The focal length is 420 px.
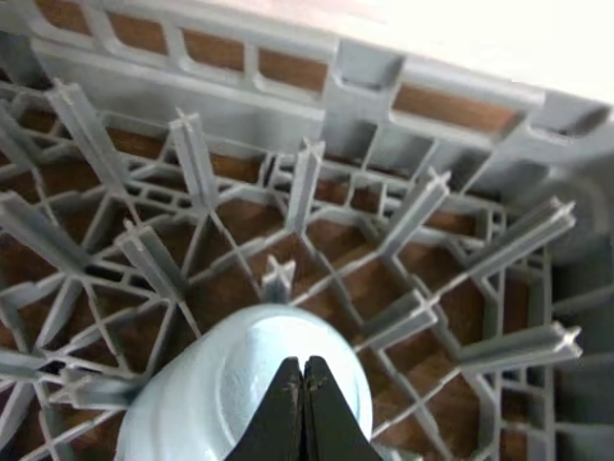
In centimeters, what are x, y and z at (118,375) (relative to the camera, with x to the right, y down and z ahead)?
(-9.1, 7.0, 19.8)

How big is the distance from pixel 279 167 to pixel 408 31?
145 mm

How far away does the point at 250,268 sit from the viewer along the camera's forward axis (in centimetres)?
23.0

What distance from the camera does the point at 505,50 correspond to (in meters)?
0.296

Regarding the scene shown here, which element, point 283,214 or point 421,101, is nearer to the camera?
point 421,101

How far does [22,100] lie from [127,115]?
65 mm

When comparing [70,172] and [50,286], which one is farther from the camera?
[70,172]

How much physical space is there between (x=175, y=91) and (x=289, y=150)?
72 mm

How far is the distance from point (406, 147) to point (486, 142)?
0.042 metres

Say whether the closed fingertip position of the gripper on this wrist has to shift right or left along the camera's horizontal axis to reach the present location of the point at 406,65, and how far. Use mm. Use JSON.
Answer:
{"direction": "right", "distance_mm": 45}

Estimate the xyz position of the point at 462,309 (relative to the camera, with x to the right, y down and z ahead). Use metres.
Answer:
(0.088, 0.045, 0.235)

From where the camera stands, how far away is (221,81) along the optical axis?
219 mm

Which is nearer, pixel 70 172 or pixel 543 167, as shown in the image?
pixel 543 167

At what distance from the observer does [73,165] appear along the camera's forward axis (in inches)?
9.64

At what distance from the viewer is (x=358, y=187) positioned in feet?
0.847

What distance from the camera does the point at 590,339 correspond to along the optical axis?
0.203 metres

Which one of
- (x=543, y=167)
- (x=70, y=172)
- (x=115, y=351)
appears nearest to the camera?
(x=115, y=351)

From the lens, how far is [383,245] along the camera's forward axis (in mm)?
226

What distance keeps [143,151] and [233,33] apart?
10.4 cm

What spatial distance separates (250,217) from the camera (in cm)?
24.6

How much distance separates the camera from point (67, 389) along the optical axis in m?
0.128

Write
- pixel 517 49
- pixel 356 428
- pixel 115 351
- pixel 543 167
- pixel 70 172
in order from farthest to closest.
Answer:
1. pixel 517 49
2. pixel 70 172
3. pixel 543 167
4. pixel 115 351
5. pixel 356 428

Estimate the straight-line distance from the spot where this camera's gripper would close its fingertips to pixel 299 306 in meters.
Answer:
0.134

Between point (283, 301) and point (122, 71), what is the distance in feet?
0.528

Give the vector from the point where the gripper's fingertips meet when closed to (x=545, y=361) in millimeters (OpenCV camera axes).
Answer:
(92, 16, 62)

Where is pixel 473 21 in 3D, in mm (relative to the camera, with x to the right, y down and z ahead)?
(114, -143, 282)

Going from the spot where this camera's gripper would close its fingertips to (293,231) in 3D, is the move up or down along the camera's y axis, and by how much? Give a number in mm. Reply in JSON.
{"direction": "up", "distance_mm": 34}
